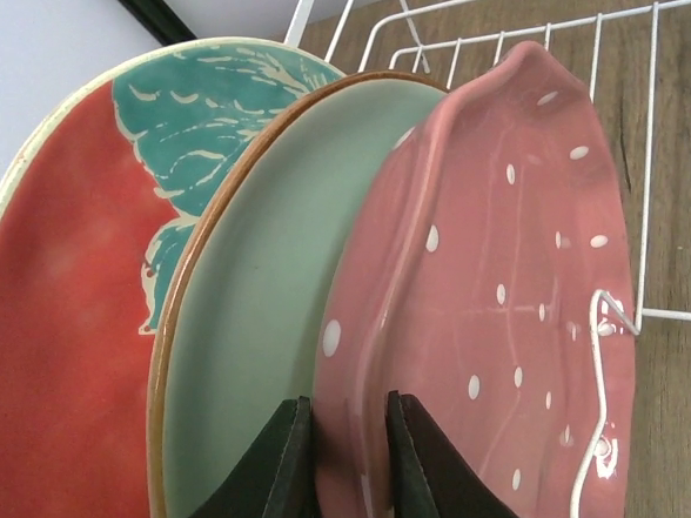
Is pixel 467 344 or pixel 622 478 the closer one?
pixel 467 344

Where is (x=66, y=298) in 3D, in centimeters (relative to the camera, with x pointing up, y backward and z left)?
(-1.0, -11.5, 7.0)

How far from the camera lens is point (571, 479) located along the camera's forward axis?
0.188 m

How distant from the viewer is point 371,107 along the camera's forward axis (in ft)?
0.430

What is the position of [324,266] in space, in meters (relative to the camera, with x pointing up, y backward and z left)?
(-0.002, -0.113, 0.005)

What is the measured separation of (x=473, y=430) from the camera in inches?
5.15

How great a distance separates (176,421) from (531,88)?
0.130 metres

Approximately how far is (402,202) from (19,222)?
0.289 ft

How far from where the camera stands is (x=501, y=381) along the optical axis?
0.143 m

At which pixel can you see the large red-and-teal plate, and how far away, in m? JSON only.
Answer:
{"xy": [74, 290], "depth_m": 0.117}

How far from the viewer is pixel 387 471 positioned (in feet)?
0.202

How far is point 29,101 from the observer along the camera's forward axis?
43.9cm

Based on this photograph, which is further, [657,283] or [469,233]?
[657,283]

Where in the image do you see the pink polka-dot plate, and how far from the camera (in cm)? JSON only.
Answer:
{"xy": [496, 290], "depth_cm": 14.1}

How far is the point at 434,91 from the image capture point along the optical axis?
0.499 feet

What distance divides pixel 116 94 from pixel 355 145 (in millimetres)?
65

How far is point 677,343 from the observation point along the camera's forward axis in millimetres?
215

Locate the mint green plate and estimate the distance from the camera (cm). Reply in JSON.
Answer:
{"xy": [250, 325], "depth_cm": 10.0}

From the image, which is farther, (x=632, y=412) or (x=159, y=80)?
(x=632, y=412)

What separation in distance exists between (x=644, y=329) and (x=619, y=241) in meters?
0.063
